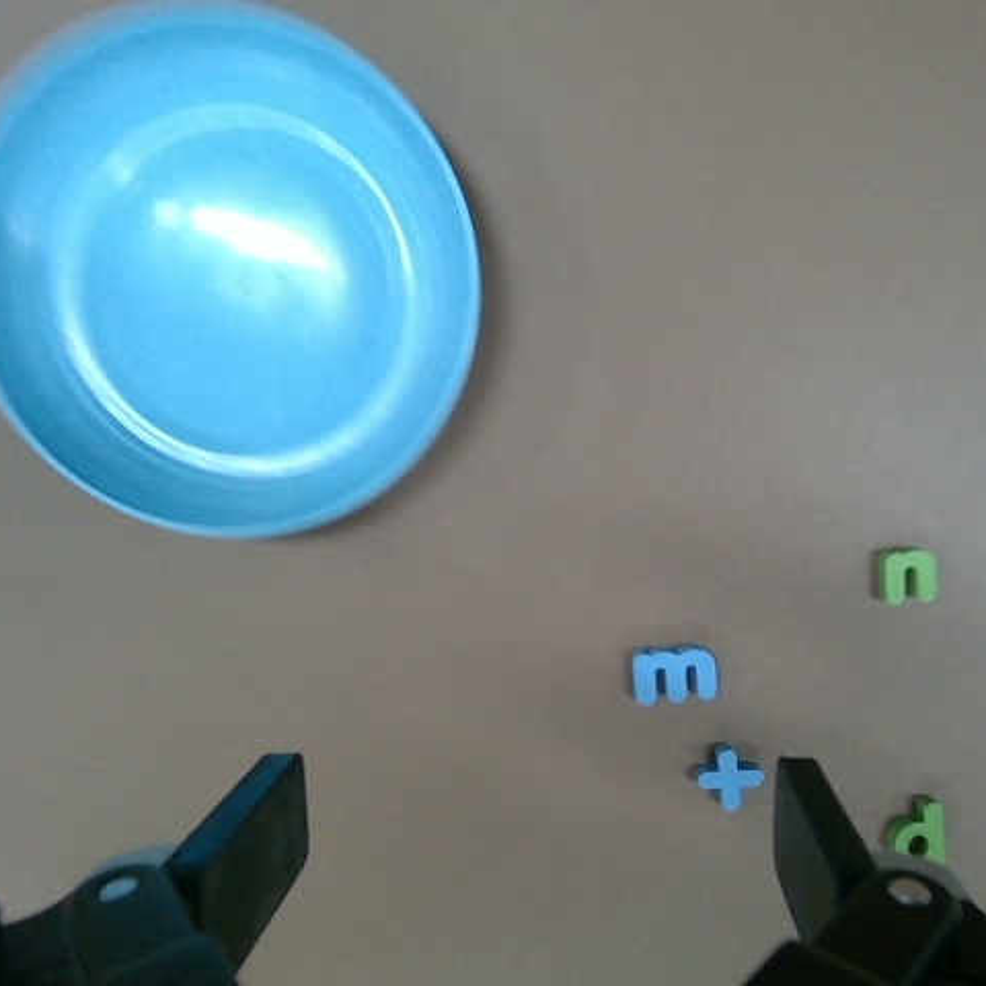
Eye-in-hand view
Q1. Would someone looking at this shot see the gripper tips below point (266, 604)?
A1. yes

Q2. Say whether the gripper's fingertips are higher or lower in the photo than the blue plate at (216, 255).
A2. lower

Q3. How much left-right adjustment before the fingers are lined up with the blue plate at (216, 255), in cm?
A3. left by 14.0 cm

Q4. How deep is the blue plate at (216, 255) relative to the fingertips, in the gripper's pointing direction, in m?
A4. around 0.168 m

